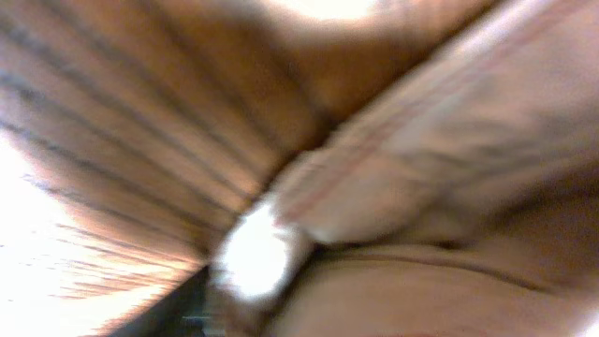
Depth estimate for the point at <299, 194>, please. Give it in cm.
6.8cm
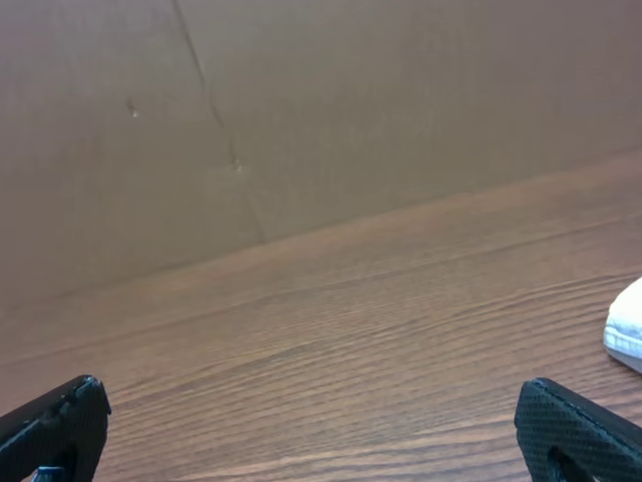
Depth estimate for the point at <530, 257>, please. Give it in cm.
43.9cm
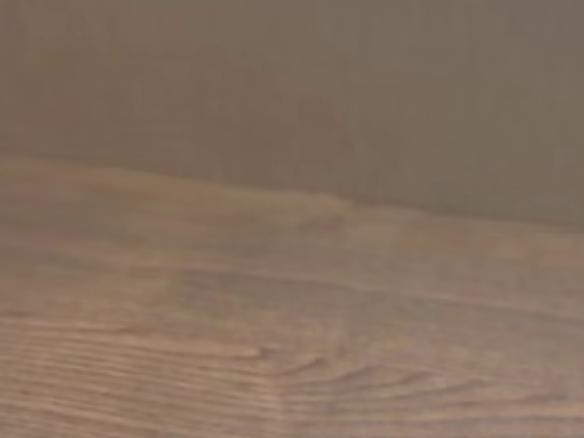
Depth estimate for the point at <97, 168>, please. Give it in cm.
64.7cm
